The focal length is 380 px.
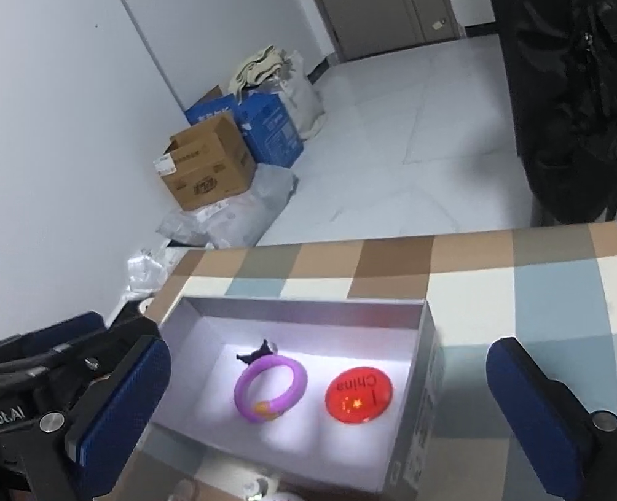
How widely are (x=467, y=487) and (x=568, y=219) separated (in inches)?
14.83

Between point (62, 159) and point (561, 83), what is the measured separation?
3.748 ft

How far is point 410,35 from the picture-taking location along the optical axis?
2.033 meters

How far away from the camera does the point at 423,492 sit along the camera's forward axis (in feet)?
0.525

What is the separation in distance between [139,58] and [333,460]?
134.5cm

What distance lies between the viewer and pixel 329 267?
0.321 m

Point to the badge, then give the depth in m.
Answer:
[359,394], 0.214 m

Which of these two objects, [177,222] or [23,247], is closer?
[23,247]

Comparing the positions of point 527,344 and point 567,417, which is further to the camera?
point 527,344

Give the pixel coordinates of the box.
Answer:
(302, 308)

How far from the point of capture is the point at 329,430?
21.0 cm

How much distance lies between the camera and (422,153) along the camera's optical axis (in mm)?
1169

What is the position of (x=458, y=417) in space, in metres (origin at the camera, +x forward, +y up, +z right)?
(0.183, -0.094, 0.081)

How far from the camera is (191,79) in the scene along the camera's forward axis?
133.0 centimetres

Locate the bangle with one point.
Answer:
[270, 387]

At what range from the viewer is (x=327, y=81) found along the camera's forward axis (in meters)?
2.113

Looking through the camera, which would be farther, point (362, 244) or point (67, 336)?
point (362, 244)

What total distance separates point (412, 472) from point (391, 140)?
1.276m

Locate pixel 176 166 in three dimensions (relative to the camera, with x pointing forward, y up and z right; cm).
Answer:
(111.3, 25.8, -41.3)

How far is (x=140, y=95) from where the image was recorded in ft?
3.695
